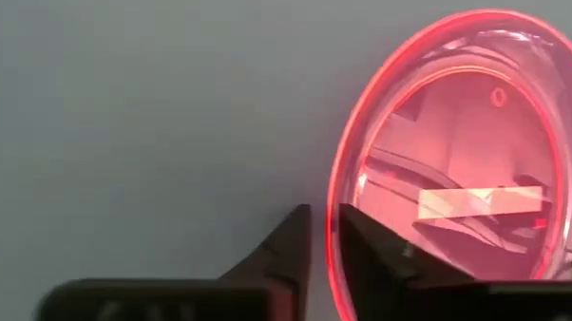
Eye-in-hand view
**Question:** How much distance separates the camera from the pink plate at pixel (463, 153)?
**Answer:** About 12.4 centimetres

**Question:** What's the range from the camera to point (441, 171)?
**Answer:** About 12.0 centimetres

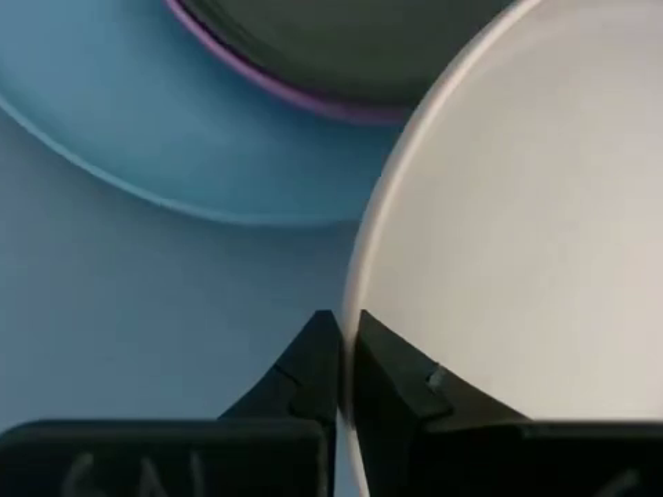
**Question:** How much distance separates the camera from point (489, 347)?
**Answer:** About 13.3 centimetres

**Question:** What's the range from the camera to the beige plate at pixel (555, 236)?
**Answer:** About 13.6 centimetres

